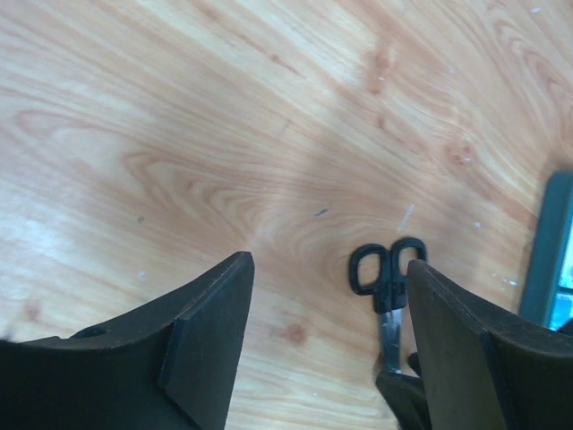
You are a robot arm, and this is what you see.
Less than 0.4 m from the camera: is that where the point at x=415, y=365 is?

yes

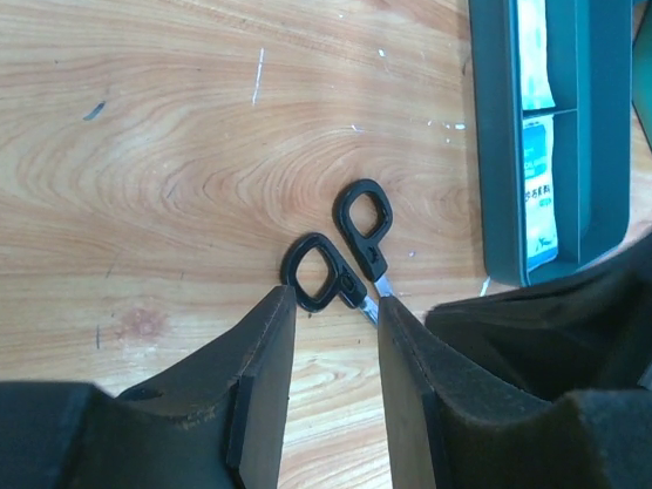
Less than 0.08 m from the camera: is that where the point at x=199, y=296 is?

no

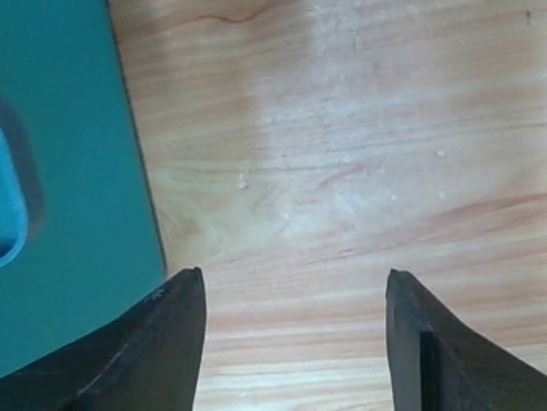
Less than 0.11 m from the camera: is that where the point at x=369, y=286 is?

no

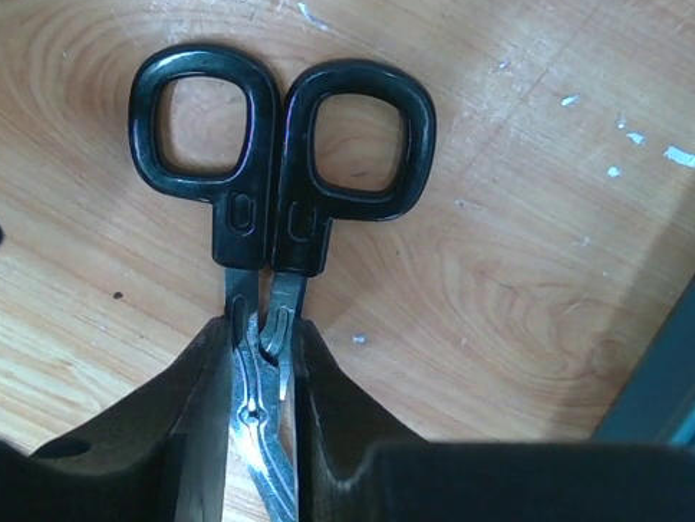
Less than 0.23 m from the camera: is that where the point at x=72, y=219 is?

yes

